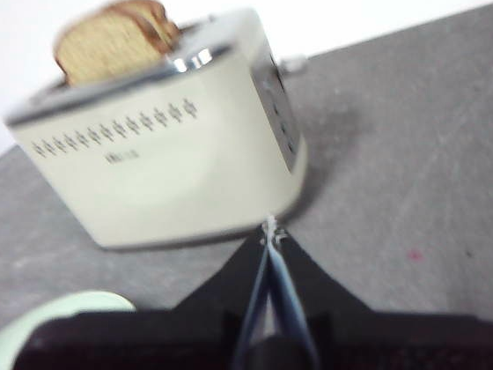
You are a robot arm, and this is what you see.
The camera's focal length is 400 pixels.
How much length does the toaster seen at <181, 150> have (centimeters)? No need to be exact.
At its longest, the toaster seen at <181, 150> measures roughly 25 centimeters.
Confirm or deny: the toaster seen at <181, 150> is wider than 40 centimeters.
Nope
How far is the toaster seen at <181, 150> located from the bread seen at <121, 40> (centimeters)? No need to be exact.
In the real scene, the toaster seen at <181, 150> and the bread seen at <121, 40> are separated by 12 centimeters, point to point.
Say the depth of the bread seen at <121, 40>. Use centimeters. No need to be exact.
From the lens, the bread seen at <121, 40> is about 35 centimeters away.
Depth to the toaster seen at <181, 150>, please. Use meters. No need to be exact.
In camera coordinates, the toaster seen at <181, 150> has a depth of 0.33 meters.
